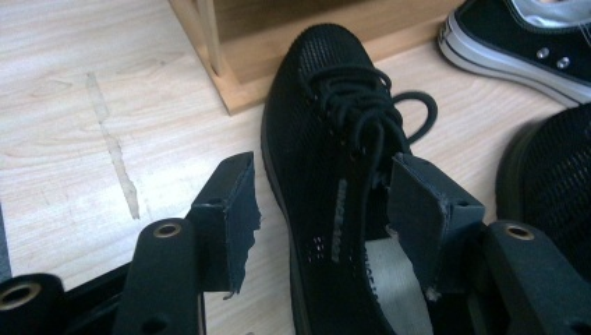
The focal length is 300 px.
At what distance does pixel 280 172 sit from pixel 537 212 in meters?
0.177

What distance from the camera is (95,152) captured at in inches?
9.37

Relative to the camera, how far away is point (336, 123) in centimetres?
16.2

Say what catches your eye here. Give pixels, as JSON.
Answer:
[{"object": "mesh shoe", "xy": [328, 173]}]

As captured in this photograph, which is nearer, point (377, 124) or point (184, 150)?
point (377, 124)

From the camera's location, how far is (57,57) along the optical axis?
27.4 centimetres

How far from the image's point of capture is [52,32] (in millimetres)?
286

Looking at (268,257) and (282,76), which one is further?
(282,76)

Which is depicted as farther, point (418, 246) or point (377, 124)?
point (377, 124)

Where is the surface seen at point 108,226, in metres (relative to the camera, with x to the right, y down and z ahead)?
(-0.134, 0.042, 0.215)

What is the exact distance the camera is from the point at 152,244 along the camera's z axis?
66mm

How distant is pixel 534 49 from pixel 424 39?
99 millimetres

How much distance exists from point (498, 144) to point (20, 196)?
39.7 centimetres

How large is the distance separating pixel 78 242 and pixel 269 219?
133mm

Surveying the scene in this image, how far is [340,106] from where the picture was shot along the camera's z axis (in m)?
0.163

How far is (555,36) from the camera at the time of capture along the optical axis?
26.8 cm

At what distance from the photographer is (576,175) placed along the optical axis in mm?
205

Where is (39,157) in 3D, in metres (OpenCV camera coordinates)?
(-0.198, -0.008, 0.232)
